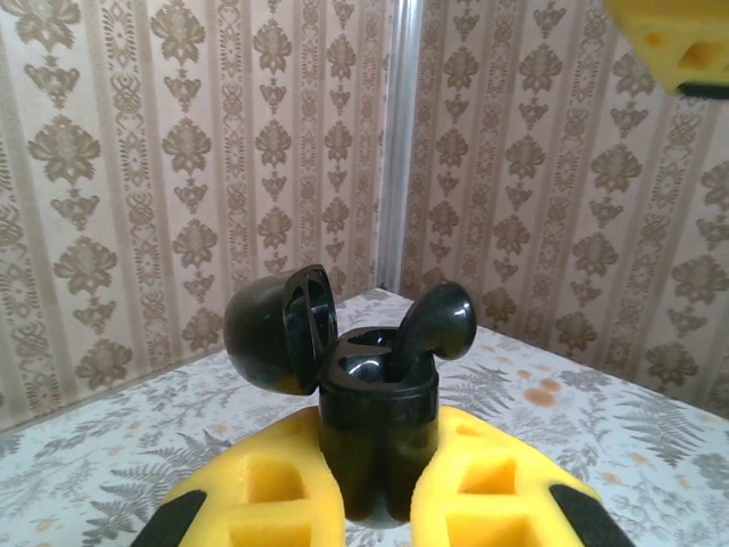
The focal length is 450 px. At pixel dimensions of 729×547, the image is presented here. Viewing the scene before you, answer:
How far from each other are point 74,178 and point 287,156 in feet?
1.01

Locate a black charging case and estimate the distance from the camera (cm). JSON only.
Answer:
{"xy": [376, 422], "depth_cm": 6.6}

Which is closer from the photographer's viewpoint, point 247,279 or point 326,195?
point 247,279

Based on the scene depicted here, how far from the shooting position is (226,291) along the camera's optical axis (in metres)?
0.69

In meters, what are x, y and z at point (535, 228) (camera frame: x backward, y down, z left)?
(-0.751, -0.078, -0.284)

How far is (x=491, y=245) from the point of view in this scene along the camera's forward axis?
2.672 ft

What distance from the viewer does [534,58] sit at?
690 millimetres

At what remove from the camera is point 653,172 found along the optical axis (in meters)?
0.62

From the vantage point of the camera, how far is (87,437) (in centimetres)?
48.4

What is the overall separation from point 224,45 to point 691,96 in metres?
0.59

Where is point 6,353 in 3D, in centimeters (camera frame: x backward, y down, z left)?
(-49.3, 8.9, 40.7)

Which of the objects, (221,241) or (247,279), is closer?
(221,241)

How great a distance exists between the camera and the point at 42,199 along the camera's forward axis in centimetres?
48.2

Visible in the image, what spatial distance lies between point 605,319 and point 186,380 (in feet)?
2.10

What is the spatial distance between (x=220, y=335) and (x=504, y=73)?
2.066 feet

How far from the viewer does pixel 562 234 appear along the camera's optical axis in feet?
2.38

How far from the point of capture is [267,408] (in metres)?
0.55
